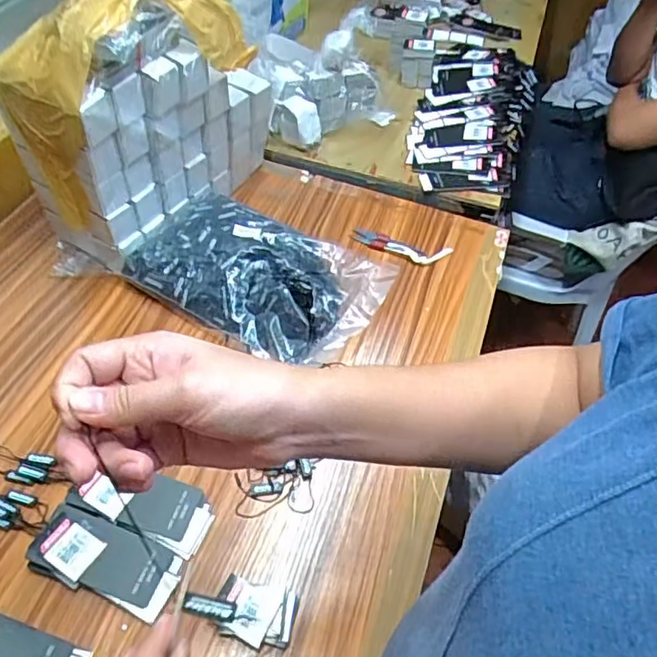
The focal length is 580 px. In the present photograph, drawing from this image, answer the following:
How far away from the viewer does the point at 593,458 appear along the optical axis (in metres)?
0.227

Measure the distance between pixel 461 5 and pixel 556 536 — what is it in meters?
1.310

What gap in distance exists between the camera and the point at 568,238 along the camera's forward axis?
1.279m

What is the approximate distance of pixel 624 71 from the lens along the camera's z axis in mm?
1229

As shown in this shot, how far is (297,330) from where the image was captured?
631mm

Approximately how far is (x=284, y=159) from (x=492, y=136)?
0.320 meters

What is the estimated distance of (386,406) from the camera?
30.9 cm

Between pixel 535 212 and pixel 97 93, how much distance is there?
1017 mm

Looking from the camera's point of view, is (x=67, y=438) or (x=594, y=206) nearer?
(x=67, y=438)

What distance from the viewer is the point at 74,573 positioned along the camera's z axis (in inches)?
18.57

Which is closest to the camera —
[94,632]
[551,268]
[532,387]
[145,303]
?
[532,387]

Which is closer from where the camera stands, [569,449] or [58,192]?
[569,449]

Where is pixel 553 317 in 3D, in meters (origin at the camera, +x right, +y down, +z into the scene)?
(0.685, -0.033, 1.759)

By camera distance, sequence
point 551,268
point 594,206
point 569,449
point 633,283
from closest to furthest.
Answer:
point 569,449 < point 594,206 < point 551,268 < point 633,283

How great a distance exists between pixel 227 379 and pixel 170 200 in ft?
1.595

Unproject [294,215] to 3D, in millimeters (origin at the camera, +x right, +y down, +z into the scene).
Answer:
(-47, -157, 807)

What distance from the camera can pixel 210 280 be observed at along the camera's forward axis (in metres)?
0.651

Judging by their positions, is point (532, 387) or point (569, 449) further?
point (532, 387)

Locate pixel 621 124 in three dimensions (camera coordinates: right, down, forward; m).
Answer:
(0.554, -0.386, 1.093)

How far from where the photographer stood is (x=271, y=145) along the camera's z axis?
860 mm

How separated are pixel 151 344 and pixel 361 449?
0.409 feet

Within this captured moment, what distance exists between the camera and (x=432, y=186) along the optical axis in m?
0.829

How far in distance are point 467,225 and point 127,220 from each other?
0.449 meters
